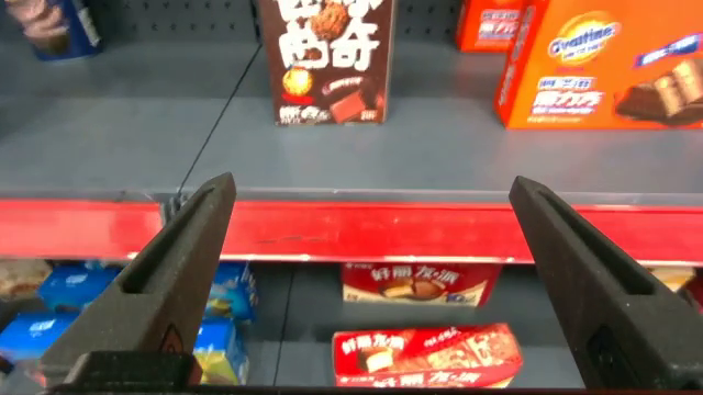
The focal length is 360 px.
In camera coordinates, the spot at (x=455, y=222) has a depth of 24.0 cm.
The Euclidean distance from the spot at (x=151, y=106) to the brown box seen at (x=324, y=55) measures 18.1 cm.
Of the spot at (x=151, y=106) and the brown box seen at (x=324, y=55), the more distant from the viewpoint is the spot at (x=151, y=106).
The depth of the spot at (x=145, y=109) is 33.2 cm.
